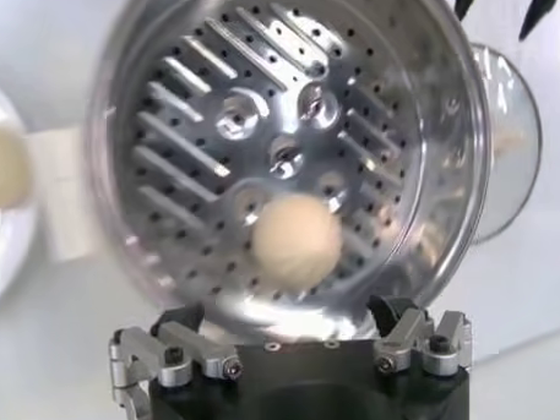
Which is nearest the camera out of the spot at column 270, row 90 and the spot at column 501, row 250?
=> spot at column 270, row 90
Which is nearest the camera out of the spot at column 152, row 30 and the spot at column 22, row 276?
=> spot at column 152, row 30
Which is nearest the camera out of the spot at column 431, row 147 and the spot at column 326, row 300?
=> spot at column 326, row 300
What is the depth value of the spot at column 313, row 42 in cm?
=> 34.7
